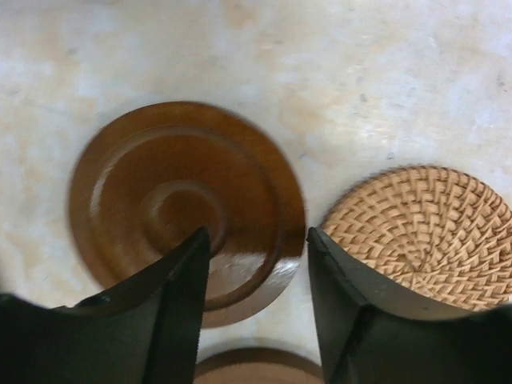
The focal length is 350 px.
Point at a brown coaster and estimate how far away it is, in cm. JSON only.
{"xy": [181, 170], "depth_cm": 15.1}
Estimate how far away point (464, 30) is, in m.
0.138
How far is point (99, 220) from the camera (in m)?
0.158
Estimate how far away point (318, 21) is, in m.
0.139
